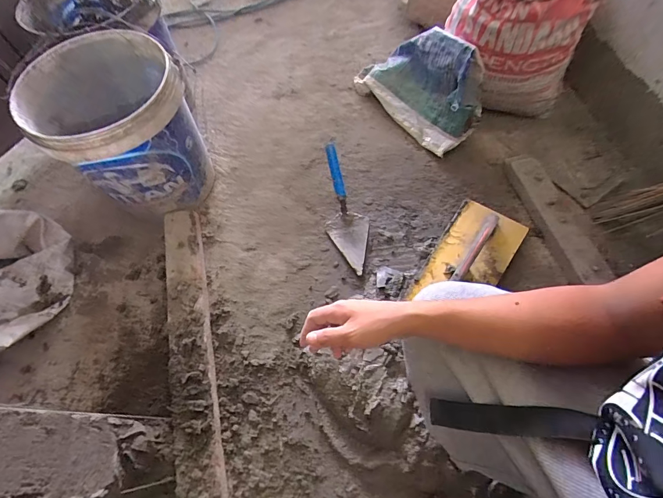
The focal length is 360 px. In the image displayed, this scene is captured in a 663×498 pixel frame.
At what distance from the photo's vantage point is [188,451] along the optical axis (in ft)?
2.114

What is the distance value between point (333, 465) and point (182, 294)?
1.498 ft

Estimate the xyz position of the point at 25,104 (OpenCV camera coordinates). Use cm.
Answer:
(-60.7, -28.7, 71.9)

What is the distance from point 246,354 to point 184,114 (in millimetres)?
522

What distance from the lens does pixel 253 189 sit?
37.85 inches

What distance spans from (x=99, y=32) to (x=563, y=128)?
118.0 centimetres

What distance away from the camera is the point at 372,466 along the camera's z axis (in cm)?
64.0

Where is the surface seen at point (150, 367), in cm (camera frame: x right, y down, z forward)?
(-38.0, 24.8, 76.1)

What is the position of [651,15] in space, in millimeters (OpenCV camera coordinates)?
(698, -508, 791)

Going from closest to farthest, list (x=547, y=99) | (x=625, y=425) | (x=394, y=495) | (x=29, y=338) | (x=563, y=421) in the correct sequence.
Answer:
1. (x=625, y=425)
2. (x=563, y=421)
3. (x=394, y=495)
4. (x=29, y=338)
5. (x=547, y=99)

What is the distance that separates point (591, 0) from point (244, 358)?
106.2cm

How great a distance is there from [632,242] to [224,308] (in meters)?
0.916

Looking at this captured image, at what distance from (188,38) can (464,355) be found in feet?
4.323

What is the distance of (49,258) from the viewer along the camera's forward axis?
83.0 centimetres

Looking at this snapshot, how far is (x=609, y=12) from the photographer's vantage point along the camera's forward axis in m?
0.826

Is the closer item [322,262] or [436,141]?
[322,262]

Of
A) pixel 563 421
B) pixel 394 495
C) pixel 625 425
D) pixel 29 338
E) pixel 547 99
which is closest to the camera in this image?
pixel 625 425

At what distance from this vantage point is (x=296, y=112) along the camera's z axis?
108.4 centimetres

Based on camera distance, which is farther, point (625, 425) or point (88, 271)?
point (88, 271)

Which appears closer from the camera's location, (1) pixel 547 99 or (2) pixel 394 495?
(2) pixel 394 495

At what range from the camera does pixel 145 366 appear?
763 mm

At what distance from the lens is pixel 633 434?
0.241 meters

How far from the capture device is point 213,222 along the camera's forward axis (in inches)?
36.18
